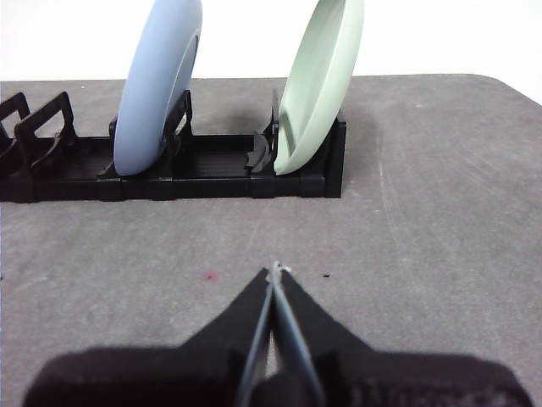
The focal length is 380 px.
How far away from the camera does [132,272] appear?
0.980 feet

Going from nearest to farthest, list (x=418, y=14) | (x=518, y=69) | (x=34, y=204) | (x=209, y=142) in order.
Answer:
1. (x=34, y=204)
2. (x=209, y=142)
3. (x=418, y=14)
4. (x=518, y=69)

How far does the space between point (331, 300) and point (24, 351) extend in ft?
0.67

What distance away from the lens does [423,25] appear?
684mm

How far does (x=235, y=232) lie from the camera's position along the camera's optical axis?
34.0cm

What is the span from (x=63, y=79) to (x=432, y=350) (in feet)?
2.49

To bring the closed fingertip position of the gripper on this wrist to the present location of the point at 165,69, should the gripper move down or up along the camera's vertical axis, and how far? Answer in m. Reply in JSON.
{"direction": "up", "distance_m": 0.129}

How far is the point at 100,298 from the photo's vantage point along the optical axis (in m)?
0.28

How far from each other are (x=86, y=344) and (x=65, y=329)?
2.2 centimetres

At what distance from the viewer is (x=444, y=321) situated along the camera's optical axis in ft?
0.85

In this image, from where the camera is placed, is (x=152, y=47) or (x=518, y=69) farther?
(x=518, y=69)

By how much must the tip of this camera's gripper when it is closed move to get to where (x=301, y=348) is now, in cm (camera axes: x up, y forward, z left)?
(-0.5, -5.3, -0.5)

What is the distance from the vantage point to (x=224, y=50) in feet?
2.29

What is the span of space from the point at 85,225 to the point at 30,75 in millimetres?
528

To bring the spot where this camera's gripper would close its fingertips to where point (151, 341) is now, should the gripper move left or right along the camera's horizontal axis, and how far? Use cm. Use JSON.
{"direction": "left", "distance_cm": 8.1}

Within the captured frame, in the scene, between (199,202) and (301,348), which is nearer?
(301,348)

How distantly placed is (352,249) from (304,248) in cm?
4.0

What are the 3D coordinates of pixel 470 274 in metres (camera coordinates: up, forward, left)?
(-0.055, 0.295, -0.148)

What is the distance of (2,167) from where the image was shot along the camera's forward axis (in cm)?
38.7

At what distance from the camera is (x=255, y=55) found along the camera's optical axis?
27.71 inches

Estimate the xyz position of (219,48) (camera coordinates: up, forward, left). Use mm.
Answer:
(279, 696, 105)

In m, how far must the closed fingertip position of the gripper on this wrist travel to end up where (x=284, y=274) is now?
0.02

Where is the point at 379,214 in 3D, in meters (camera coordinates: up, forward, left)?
(-0.011, 0.363, -0.097)

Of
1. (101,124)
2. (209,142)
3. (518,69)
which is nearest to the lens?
(209,142)

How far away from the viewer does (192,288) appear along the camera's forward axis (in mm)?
285

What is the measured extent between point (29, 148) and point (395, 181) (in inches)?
14.61

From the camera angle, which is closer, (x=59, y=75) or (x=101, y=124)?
(x=101, y=124)
